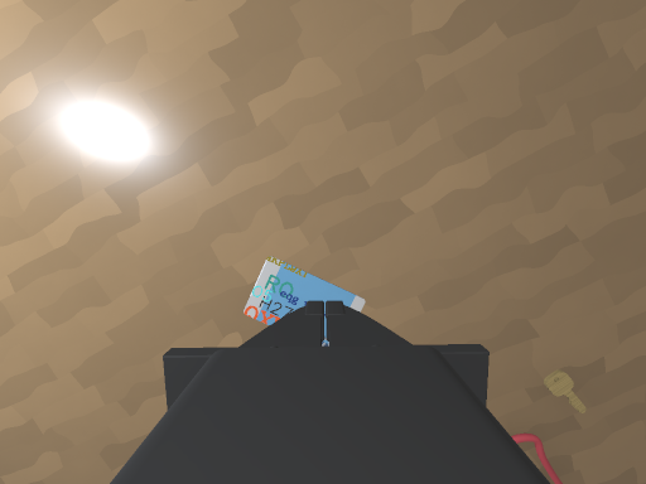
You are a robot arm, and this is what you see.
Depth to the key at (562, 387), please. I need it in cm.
21.3
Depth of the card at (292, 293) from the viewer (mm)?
209
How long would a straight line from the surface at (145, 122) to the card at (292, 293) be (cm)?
16.9
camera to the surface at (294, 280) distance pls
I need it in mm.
207
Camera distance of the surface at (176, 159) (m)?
0.196
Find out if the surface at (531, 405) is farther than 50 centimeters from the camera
nope
